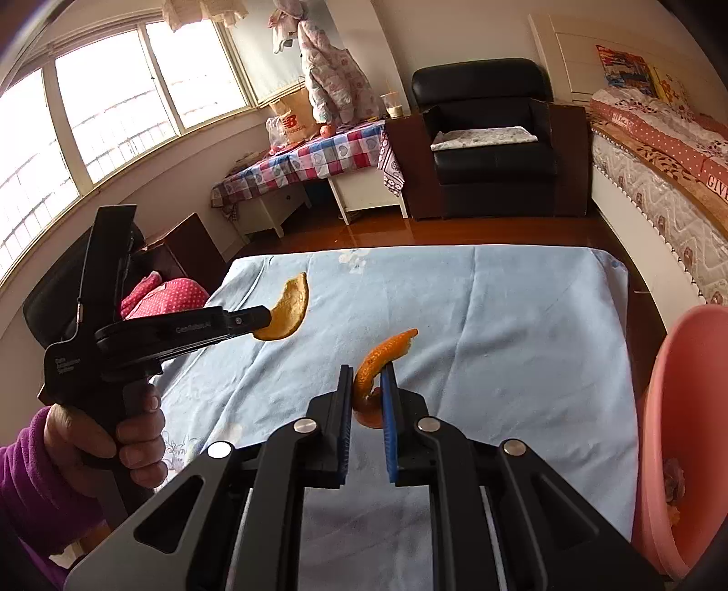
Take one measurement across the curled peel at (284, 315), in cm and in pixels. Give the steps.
Real size ≈ 5.9 cm
Edges: (268, 340), (307, 282)
Apparent size = sqrt((307 - 268)^2 + (340 - 282)^2) = 70 px
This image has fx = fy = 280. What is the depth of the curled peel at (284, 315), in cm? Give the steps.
Depth = focal length * real size / apparent size = 280 * 5.9 / 70 = 23.6 cm
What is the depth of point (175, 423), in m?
0.240
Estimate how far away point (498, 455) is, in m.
0.063
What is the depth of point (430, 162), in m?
1.129
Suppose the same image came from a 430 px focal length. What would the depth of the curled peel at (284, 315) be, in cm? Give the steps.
Depth = focal length * real size / apparent size = 430 * 5.9 / 70 = 36.2 cm
